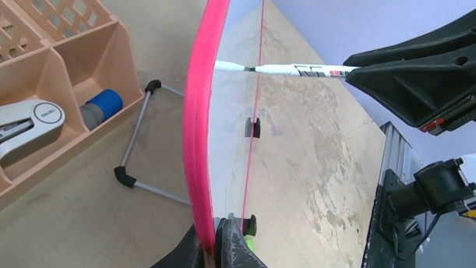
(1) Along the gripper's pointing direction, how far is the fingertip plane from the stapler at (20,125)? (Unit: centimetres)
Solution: around 11.8cm
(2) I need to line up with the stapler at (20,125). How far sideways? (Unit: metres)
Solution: left: 0.159m
